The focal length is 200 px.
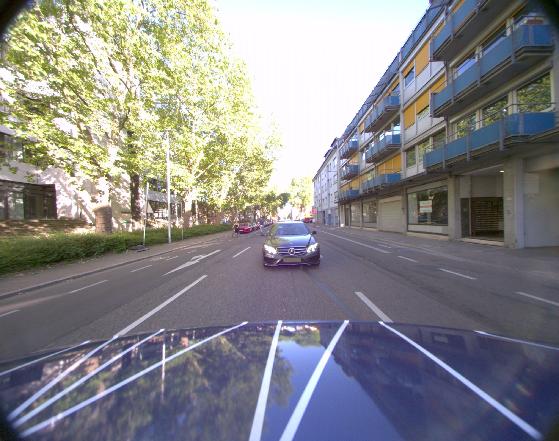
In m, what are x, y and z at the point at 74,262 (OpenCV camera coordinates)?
(-8.71, 1.67, 8.31)

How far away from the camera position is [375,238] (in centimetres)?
1436

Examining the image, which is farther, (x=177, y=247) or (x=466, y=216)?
(x=177, y=247)

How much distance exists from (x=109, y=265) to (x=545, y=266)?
1534cm

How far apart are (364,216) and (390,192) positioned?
20.4 feet

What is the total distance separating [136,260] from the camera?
31.1ft

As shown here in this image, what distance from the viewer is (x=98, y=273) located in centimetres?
721

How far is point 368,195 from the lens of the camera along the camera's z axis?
19.6 m

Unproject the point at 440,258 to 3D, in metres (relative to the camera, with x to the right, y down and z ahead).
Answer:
(6.38, 1.41, 7.84)

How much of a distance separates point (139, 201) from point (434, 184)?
91.1 feet

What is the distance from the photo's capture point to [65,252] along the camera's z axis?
25.9ft

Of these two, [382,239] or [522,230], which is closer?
[522,230]

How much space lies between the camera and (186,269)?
24.1 ft

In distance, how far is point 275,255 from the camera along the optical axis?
5.74 m

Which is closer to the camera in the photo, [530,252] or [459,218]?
[530,252]

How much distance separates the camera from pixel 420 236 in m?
12.5

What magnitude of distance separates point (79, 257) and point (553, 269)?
16.5 meters

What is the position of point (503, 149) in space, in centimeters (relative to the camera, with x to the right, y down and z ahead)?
(718, -236, 633)

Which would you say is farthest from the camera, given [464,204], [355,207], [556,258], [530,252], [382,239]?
[355,207]

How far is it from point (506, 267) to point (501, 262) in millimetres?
596

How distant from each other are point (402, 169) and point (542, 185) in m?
7.25

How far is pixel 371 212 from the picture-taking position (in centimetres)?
2578

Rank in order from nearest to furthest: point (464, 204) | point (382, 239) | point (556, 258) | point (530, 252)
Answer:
1. point (556, 258)
2. point (530, 252)
3. point (464, 204)
4. point (382, 239)
